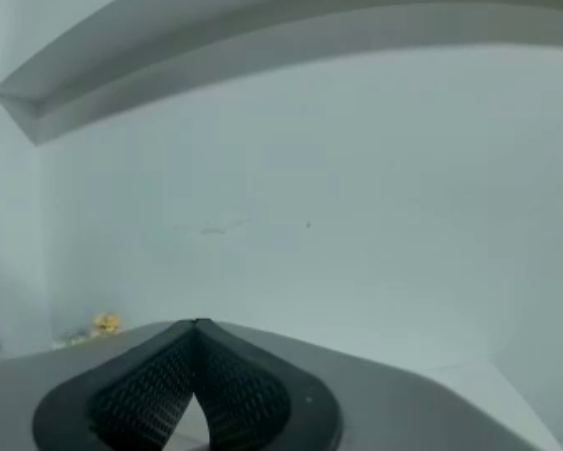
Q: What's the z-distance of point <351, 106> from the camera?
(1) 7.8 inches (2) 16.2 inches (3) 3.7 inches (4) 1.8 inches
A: (2)
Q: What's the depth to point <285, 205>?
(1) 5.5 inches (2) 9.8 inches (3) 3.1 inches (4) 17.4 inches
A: (4)
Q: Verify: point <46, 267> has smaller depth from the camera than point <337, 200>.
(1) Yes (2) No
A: (2)
